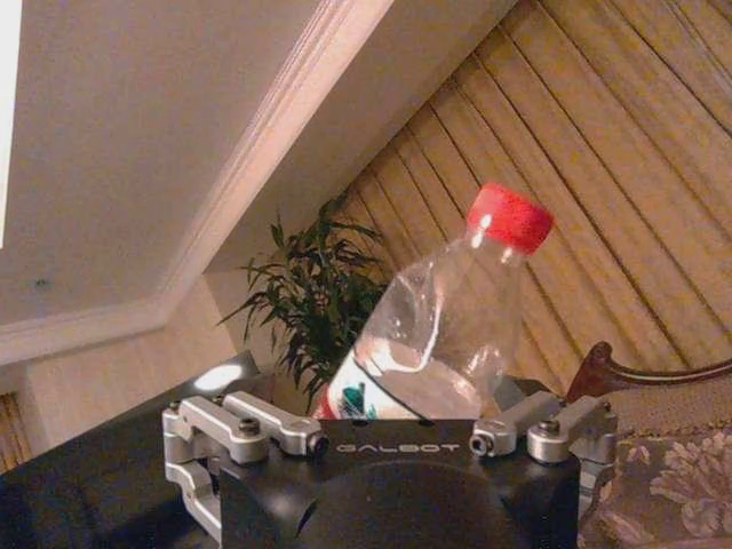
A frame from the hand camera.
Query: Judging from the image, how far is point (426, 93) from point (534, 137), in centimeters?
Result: around 62.6 cm
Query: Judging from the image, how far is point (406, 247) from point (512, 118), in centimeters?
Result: around 93.4 cm
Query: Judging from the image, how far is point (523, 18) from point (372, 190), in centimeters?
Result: around 121.7 cm
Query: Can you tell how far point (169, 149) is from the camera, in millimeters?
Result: around 2054 mm
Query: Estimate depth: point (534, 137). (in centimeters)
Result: around 208.5 cm
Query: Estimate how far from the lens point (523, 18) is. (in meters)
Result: around 2.044 m
